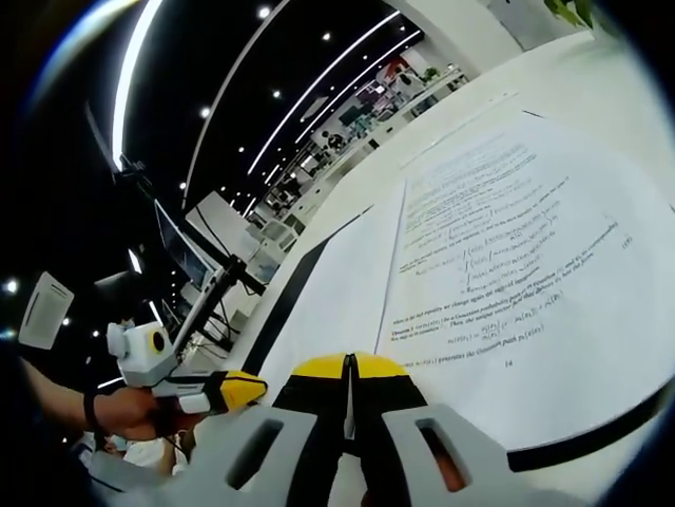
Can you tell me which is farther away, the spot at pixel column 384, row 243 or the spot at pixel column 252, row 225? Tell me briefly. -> The spot at pixel column 252, row 225 is farther.
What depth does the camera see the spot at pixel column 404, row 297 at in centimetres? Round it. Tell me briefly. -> Its depth is about 14 cm.
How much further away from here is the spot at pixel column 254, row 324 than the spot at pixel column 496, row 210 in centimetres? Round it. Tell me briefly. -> That's about 31 cm.
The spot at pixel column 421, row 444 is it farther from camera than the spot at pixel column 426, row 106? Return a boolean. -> false
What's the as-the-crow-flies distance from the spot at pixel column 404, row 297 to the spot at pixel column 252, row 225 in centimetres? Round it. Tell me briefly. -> Straight line: 403 cm.
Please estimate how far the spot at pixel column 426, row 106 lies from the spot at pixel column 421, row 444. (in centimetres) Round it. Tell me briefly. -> About 470 cm.
